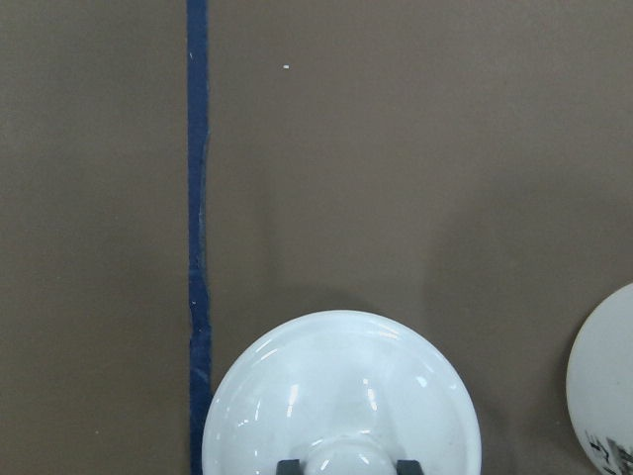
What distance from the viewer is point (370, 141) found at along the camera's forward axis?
21.1 centimetres

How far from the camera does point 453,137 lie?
21.2 centimetres

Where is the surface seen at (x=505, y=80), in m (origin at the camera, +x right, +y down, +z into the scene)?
(0.088, -0.074, 0.214)

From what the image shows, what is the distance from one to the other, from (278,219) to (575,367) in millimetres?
143

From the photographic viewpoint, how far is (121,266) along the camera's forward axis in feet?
0.669

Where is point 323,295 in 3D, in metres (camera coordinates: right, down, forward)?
(0.003, 0.025, 0.205)

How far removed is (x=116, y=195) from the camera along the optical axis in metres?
0.206

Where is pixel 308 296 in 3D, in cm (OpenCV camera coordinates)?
(-0.4, 2.5, 20.5)

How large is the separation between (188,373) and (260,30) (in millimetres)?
159

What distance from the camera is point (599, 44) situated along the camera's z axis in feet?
0.711

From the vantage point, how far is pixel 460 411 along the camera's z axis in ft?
0.585

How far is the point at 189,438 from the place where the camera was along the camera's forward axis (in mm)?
199

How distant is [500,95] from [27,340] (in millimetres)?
240

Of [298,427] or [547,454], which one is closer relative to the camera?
[298,427]

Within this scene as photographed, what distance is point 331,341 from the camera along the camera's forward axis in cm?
18.1

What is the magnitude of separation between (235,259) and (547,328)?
0.143 metres

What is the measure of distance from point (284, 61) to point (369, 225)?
85 millimetres

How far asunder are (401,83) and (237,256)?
0.109m

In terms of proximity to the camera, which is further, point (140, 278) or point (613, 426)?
point (140, 278)

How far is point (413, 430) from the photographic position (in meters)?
0.175
